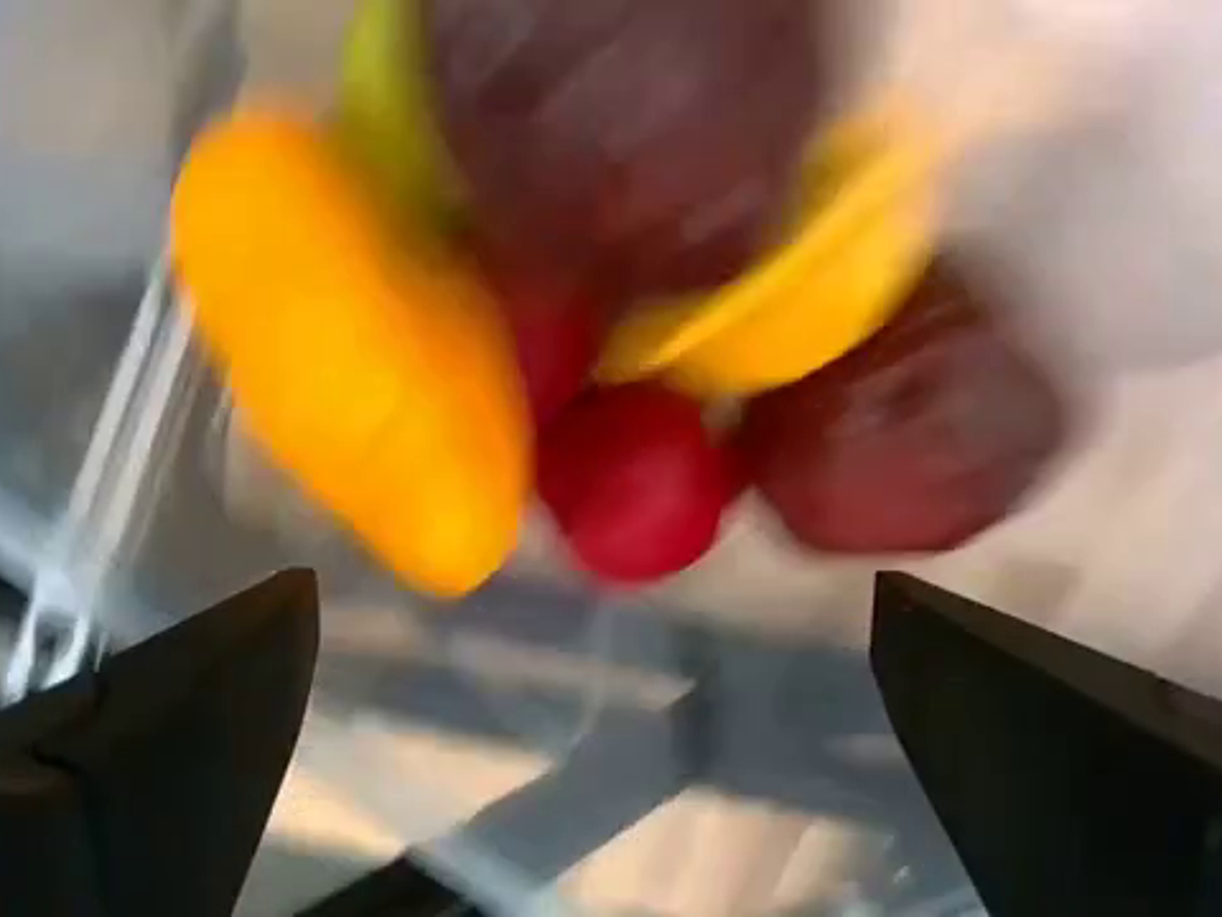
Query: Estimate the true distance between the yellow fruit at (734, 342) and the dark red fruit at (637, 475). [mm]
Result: 45 millimeters.
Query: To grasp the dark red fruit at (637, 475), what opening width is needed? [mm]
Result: 47 millimeters.
